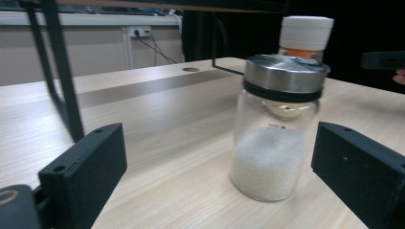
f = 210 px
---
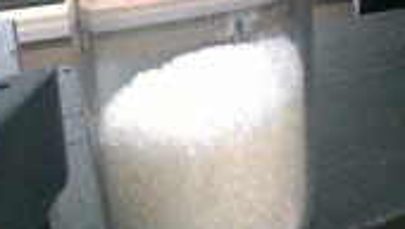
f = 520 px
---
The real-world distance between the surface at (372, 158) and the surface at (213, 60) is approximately 0.3 feet.
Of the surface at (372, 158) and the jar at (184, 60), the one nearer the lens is the jar at (184, 60).
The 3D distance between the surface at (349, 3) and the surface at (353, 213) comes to 5.0 feet.
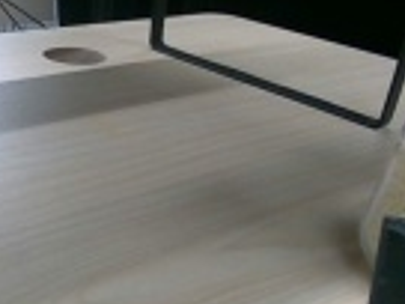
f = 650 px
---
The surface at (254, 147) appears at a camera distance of 1.1 feet.
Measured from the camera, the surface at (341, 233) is 0.8 feet away.
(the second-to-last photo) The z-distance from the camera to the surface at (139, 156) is 0.4 feet.
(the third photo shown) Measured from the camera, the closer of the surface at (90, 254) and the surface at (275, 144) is the surface at (90, 254).
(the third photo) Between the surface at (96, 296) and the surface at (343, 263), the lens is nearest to the surface at (96, 296).
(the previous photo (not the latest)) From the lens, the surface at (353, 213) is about 0.5 feet away.
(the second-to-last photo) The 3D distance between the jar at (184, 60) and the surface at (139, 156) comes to 0.1 feet.
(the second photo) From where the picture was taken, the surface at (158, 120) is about 0.4 feet away.
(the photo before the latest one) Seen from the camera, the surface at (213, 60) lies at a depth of 0.4 feet.
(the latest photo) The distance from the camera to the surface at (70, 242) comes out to 0.7 feet.
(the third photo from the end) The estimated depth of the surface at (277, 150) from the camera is 0.5 feet.
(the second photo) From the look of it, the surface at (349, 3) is 5.1 feet from the camera.
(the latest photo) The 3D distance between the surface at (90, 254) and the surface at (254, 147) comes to 0.4 feet.
